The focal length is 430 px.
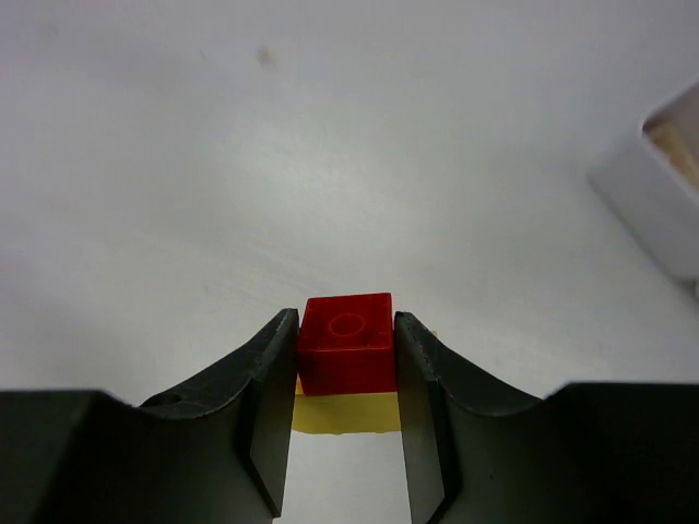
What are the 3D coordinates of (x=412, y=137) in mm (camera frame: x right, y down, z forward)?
(46, -86, 300)

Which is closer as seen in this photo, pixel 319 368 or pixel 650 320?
pixel 319 368

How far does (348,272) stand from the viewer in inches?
11.67

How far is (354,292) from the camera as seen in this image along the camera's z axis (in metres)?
0.294

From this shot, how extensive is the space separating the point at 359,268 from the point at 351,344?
0.162 metres

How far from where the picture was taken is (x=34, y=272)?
0.337m

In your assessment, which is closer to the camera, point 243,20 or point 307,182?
point 307,182

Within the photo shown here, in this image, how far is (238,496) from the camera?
0.236 ft

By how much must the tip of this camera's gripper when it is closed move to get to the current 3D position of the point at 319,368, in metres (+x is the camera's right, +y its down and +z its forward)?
(-0.008, 0.014, -0.012)

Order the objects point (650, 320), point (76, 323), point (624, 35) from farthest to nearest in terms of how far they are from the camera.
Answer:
point (76, 323) → point (624, 35) → point (650, 320)

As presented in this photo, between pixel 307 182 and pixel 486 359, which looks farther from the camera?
pixel 307 182

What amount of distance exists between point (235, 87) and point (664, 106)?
0.897 ft

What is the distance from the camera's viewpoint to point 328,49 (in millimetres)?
318

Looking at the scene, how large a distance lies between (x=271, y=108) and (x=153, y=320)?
18.0 centimetres

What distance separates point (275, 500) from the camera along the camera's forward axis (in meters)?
0.100

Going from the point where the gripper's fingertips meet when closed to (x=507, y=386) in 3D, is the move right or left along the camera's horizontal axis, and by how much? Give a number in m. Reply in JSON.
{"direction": "right", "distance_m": 0.031}

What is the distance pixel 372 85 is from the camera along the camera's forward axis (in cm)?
30.9

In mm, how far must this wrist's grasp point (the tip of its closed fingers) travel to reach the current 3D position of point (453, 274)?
154

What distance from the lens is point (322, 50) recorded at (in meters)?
0.319

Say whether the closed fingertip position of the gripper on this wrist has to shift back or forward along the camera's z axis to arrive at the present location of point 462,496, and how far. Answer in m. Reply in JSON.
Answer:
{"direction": "back", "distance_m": 0.085}

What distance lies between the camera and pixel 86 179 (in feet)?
1.111

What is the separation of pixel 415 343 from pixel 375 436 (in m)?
0.196

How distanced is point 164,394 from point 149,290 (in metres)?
0.264

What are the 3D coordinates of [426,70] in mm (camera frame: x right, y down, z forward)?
(57, -135, 304)

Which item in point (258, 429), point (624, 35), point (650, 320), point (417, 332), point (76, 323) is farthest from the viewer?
point (76, 323)

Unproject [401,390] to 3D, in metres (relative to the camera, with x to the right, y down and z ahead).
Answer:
(0.016, 0.036, 0.120)

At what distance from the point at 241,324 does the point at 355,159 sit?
142 millimetres
